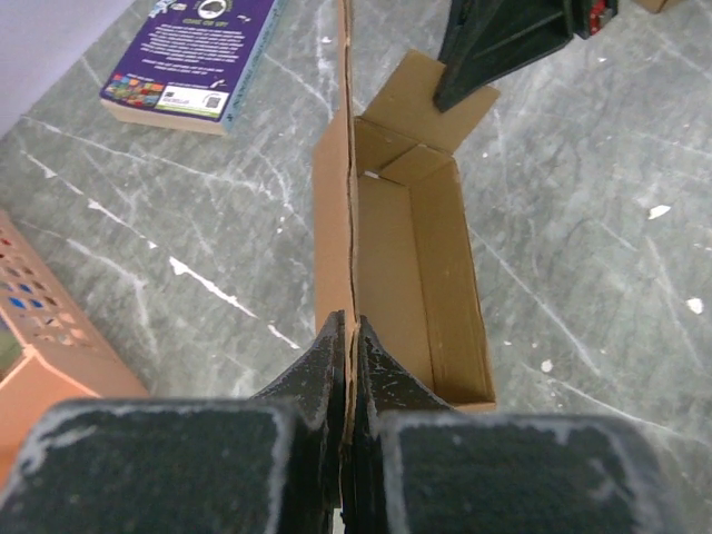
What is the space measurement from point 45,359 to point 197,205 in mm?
176

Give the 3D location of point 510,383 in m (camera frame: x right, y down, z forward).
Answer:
(0.104, 0.076, 0.292)

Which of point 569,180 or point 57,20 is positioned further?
point 57,20

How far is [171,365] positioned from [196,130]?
0.727ft

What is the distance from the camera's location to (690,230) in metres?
0.30

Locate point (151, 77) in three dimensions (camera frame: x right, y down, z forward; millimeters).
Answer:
(-198, -188, 421)

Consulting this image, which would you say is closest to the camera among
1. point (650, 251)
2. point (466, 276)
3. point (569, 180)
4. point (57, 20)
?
point (466, 276)

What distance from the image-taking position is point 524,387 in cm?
28.9

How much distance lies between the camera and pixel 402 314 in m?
0.30

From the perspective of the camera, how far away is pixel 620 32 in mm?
372

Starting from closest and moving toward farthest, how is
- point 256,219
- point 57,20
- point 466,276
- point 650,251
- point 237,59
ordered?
point 466,276
point 650,251
point 256,219
point 237,59
point 57,20

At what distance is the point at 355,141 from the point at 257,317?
15.3 centimetres

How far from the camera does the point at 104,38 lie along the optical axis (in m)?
0.49

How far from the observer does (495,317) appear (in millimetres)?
308

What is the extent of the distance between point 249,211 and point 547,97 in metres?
0.27

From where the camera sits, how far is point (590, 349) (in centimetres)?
29.0

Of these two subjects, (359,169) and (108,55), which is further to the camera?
(108,55)

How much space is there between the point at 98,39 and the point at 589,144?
527 mm

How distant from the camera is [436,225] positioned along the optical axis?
313mm

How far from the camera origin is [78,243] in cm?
39.6

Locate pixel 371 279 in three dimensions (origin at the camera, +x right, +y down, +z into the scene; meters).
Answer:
(0.011, 0.007, 0.305)

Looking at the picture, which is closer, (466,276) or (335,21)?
(466,276)

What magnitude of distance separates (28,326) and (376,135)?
26.0cm
